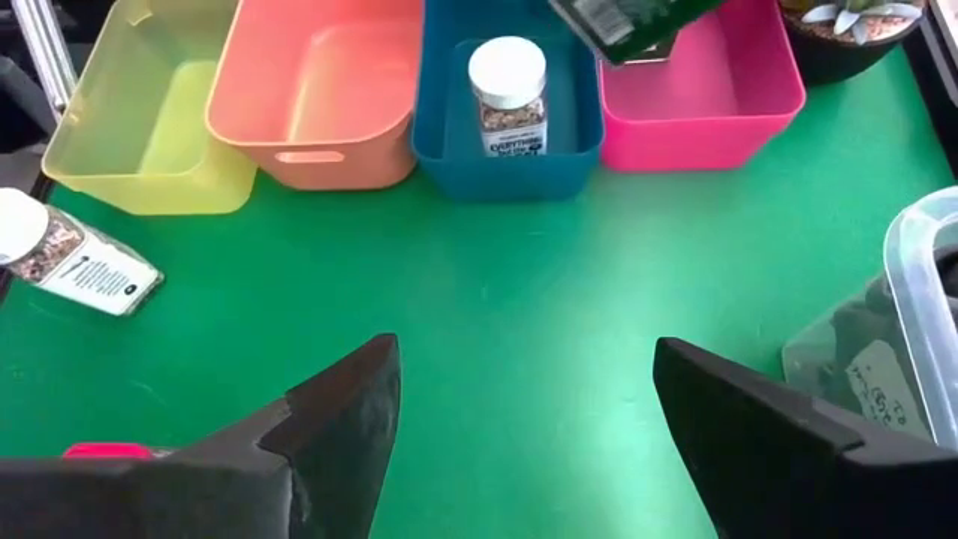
(1) Which way in the frame, right or left, does the orange tray at pixel column 316, row 90 need to be nudged to align with the gripper?
Solution: right
(2) Which side is the orange tray at pixel column 316, row 90 on compared to the white-topped jar at pixel column 509, row 90 in the image, right or left?
Solution: left
(3) To reach where the orange tray at pixel column 316, row 90 sits, must the white-topped jar at pixel column 509, row 90 move closer to the camera or farther from the camera?
Solution: farther
